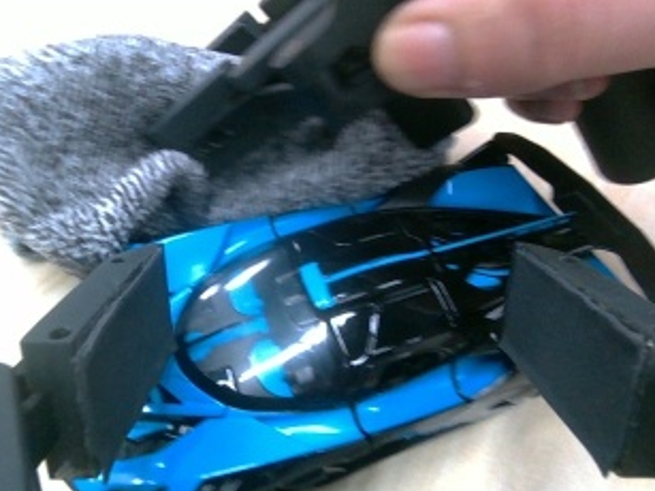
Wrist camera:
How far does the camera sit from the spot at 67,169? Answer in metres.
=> roughly 0.121 metres
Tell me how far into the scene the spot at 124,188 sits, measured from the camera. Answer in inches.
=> roughly 4.9 inches
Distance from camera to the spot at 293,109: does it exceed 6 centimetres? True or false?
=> true
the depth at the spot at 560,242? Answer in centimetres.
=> roughly 12.1 centimetres
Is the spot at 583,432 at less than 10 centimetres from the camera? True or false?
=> true
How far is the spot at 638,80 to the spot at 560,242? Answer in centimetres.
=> roughly 4.6 centimetres
